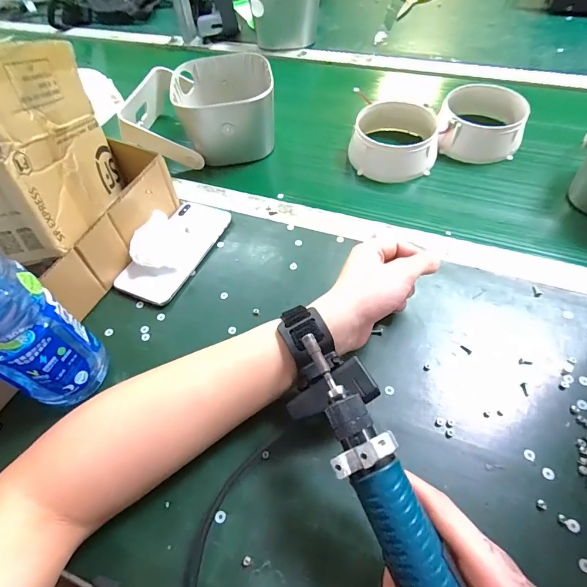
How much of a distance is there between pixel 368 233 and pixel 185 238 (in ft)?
0.753

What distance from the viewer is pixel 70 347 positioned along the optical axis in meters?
0.316

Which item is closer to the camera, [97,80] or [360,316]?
[360,316]

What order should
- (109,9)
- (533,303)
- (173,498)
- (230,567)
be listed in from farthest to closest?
(109,9) > (533,303) > (173,498) > (230,567)

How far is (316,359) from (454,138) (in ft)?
1.411

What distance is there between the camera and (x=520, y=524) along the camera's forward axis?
28.2 centimetres

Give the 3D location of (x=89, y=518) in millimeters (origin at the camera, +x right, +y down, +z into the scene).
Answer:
(-133, 147, 242)

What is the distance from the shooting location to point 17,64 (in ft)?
1.092

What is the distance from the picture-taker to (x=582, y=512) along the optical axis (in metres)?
0.285

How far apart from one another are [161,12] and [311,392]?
1.086 m

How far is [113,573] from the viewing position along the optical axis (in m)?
0.275

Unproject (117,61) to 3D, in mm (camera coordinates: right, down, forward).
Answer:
(-501, -662, 1054)

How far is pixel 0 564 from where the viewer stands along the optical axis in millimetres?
198

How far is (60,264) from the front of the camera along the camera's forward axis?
0.357m

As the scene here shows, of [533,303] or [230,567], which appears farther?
[533,303]

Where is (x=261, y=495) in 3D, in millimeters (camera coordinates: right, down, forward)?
(-26, 166, 303)

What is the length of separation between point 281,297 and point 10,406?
11.33 inches

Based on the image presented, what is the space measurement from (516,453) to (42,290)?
0.408m

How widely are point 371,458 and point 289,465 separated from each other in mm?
115

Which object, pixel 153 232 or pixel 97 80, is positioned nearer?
pixel 153 232

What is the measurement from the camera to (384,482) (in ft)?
0.736

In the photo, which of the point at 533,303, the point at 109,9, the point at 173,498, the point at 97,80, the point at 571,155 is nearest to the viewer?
the point at 173,498

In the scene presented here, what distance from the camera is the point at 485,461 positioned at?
0.311m
